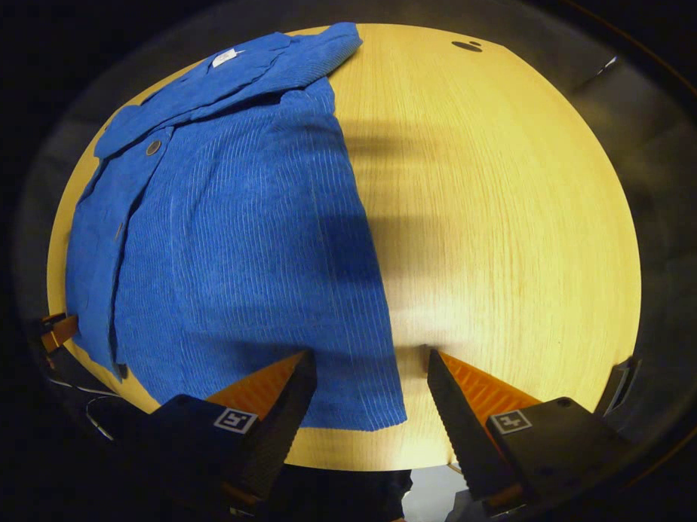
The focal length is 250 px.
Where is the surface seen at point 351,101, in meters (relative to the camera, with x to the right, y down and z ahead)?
(-0.001, -0.162, 0.170)

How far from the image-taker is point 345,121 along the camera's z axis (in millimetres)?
165

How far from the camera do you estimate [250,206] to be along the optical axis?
0.143 m

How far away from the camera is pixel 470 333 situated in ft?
0.423

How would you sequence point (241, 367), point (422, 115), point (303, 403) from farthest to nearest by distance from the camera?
1. point (422, 115)
2. point (241, 367)
3. point (303, 403)

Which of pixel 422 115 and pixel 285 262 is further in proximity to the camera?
pixel 422 115

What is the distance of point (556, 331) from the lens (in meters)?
0.124

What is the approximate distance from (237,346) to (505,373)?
0.178 m

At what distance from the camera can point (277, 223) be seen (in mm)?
140

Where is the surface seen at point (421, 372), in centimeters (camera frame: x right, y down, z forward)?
(4.4, 7.8, 12.9)

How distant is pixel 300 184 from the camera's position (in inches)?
5.55

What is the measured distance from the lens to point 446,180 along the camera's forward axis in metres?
0.149

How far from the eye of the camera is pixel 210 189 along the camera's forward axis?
0.148m

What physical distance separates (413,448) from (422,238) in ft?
0.561

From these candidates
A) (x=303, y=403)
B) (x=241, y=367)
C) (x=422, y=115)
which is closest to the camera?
(x=303, y=403)

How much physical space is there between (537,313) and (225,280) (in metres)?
0.211

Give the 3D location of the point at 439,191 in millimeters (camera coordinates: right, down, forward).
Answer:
(60, -54, 148)

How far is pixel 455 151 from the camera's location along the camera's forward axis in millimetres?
154

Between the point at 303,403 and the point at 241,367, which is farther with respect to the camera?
the point at 241,367

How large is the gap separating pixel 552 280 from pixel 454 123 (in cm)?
16.5

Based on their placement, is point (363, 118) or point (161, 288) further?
point (363, 118)

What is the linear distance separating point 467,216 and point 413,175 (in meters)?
0.048

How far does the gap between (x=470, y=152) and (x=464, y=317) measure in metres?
0.140
